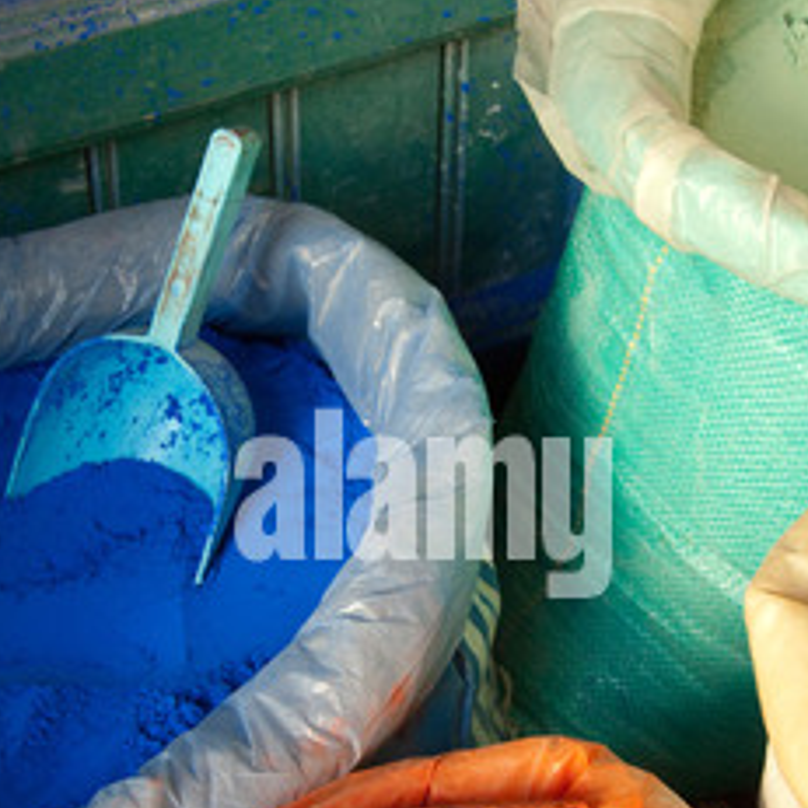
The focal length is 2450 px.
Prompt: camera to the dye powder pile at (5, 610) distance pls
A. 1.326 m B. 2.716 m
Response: A

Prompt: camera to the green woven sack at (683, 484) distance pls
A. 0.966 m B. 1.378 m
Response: B

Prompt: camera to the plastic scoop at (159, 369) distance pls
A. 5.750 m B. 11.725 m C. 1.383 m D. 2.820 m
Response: C

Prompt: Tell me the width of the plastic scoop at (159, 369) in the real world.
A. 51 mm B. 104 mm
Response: B

